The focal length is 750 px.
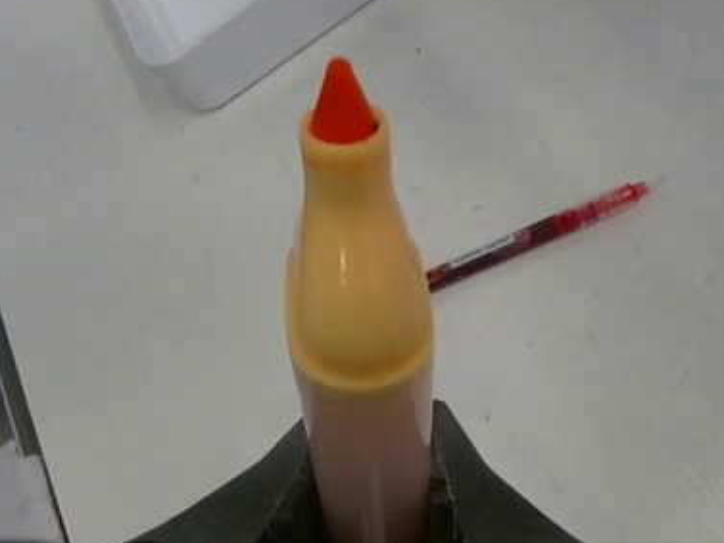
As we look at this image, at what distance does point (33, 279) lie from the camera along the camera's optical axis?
0.426 metres

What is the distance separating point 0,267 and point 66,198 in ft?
0.176

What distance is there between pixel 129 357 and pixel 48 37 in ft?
0.767

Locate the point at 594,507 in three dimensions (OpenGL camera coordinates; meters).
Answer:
(0.088, -0.089, -0.273)

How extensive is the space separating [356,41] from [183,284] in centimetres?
15.3

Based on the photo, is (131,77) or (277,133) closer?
(277,133)

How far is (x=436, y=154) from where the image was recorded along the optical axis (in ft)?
1.169

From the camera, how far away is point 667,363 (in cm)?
28.2

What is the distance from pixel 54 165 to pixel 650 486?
1.200 ft

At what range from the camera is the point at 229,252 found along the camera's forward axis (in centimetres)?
38.2

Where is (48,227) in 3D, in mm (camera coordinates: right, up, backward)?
(-175, 24, -436)

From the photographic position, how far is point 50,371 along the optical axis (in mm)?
398

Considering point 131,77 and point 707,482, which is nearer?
point 707,482

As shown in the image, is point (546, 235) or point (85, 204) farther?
point (85, 204)

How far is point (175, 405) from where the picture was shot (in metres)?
0.362

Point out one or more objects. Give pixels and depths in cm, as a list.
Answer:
- uncapped orange marker [356,286]: 7.0 cm

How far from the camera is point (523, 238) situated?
0.318 meters

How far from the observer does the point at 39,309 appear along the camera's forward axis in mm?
416
